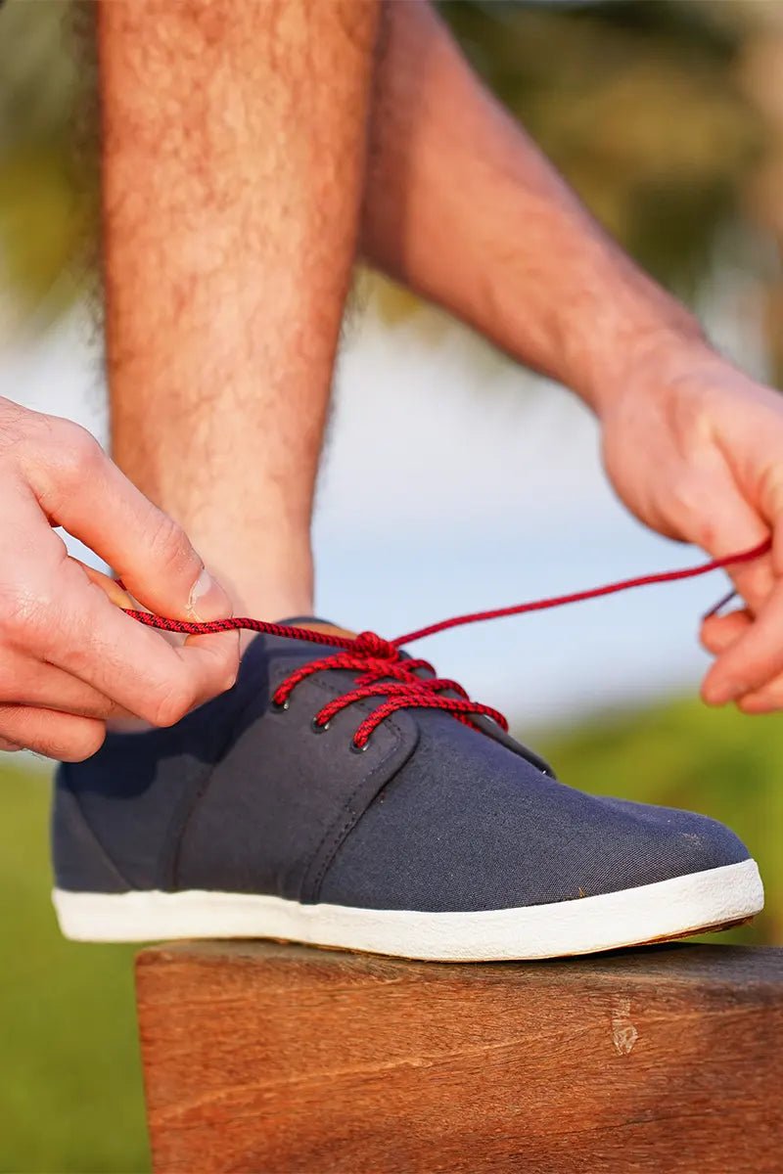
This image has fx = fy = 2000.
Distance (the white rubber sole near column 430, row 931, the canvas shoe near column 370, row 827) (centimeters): 5.6
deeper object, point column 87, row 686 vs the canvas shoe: canvas shoe
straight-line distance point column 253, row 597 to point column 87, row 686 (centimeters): 18.5
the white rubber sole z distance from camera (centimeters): 79.3
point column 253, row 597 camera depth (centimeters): 88.7
